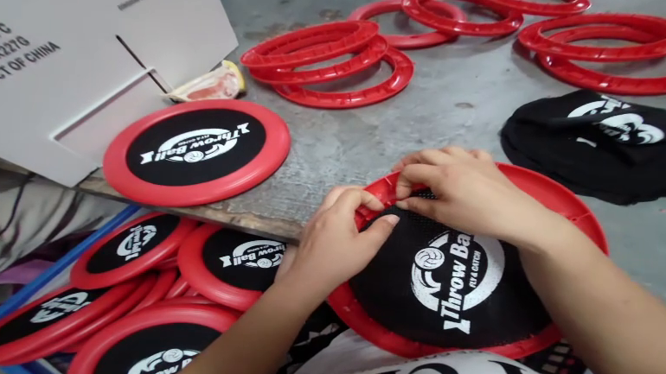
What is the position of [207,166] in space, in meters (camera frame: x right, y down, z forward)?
(-0.195, -0.040, 0.445)

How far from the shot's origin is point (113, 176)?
456mm

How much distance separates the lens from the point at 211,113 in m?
0.522

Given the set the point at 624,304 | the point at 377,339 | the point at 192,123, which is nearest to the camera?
the point at 624,304

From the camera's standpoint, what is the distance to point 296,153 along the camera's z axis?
47.2cm

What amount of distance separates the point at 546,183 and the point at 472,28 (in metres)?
0.617

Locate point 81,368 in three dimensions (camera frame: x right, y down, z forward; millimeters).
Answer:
(-426, 409, 457)

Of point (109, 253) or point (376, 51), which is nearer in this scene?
point (376, 51)

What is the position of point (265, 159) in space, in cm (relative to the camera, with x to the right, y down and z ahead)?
(-10.6, -5.5, 44.6)

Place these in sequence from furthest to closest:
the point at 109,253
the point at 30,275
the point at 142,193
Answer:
the point at 30,275
the point at 109,253
the point at 142,193

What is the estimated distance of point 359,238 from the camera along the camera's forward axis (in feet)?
0.768

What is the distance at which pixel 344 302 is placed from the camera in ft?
0.963

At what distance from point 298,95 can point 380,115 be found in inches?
6.46

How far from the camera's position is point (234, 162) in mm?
443

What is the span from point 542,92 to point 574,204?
0.395m

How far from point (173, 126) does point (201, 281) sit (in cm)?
37.1

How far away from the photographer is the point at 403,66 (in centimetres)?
58.0

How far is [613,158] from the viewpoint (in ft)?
1.171

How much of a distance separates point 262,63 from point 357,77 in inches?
7.53

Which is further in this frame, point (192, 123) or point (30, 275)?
point (30, 275)

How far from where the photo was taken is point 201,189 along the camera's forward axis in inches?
16.77

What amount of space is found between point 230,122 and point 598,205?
0.591 m

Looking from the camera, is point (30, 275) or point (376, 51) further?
point (30, 275)
